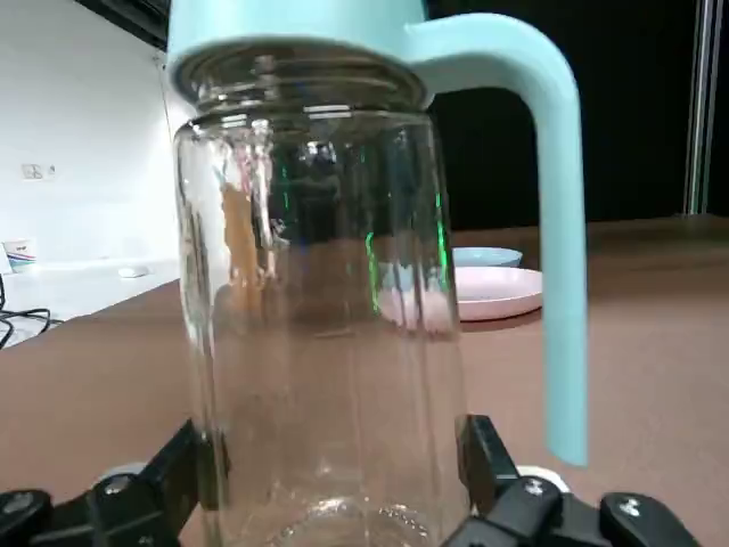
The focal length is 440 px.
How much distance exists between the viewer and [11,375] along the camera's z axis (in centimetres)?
38.1

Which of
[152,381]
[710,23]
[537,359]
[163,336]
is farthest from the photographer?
[710,23]

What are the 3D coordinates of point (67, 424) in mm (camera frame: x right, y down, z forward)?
(-193, 94, 283)

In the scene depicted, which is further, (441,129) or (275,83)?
(441,129)

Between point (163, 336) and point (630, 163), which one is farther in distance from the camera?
point (630, 163)

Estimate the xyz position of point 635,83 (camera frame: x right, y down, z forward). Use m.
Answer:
(0.667, -0.487, 1.087)

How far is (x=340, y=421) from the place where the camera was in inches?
4.38

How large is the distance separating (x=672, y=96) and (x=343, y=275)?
4.326ft

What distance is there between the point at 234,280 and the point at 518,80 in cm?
8.2

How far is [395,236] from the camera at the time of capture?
0.365 feet

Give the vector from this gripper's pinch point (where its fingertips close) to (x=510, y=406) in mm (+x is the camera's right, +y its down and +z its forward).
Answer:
(92, 23, 101)

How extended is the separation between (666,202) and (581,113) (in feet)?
1.065

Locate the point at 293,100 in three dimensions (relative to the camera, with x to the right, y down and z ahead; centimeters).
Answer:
(-1.7, -4.1, 10.1)

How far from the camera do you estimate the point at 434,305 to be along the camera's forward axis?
11.8 cm

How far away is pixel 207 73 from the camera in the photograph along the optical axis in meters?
0.102

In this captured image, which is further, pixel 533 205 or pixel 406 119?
pixel 533 205

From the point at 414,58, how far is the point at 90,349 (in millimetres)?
457

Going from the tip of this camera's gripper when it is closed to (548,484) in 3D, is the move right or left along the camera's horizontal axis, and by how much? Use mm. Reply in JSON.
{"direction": "right", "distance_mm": 48}

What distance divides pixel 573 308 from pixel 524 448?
0.447ft

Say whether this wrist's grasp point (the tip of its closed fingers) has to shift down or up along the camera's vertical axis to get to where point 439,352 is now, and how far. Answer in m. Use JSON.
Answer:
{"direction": "up", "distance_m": 0.031}

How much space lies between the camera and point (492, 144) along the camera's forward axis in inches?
45.73

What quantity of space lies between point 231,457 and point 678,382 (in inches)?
10.70

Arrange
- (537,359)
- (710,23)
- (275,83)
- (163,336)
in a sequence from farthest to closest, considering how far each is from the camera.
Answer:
(710,23), (163,336), (537,359), (275,83)

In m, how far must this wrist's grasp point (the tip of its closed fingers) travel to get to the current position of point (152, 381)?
0.247

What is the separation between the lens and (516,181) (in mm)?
1177

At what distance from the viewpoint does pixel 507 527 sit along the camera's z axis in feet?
0.256

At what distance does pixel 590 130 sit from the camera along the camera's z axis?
44.28 inches
